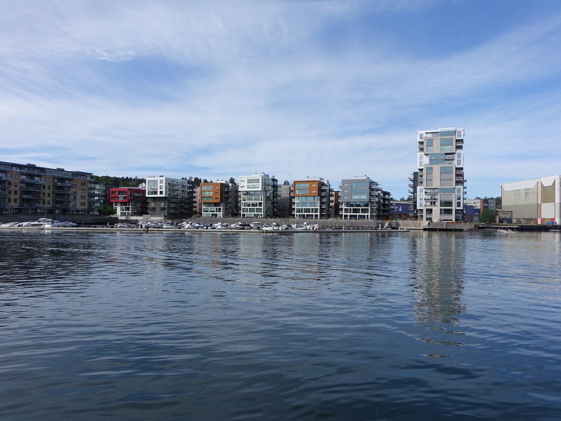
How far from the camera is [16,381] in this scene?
11812 millimetres

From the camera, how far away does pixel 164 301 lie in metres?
23.5

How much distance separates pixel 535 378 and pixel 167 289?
22377mm

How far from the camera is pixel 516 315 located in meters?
21.0

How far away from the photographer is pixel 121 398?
10672 mm

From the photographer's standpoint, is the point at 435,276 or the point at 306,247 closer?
the point at 435,276

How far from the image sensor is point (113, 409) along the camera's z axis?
1011 centimetres

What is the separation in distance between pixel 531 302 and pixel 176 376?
22.7 m

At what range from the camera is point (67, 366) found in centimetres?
1294

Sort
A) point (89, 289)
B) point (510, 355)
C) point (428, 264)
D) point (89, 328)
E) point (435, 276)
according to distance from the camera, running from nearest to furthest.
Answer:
point (510, 355) → point (89, 328) → point (89, 289) → point (435, 276) → point (428, 264)

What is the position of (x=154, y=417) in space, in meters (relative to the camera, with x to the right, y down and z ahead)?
(-3.17, 5.20, 9.76)

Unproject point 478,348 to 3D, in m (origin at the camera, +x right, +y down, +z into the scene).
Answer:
(7.83, 5.47, 15.34)

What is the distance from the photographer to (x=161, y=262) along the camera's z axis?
150 feet

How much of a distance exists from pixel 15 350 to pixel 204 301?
34.4 feet

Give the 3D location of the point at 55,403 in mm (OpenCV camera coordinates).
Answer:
(-6100, 5236, 10508)

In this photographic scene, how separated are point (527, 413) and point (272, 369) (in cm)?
732

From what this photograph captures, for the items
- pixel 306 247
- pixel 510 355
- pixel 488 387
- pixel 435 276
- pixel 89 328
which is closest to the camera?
pixel 488 387

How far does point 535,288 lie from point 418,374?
74.9ft

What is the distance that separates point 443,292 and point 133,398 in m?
22.9

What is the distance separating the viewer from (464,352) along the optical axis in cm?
1485

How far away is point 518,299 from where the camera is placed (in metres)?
25.3

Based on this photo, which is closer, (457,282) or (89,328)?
(89,328)

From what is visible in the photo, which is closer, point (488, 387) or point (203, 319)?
point (488, 387)
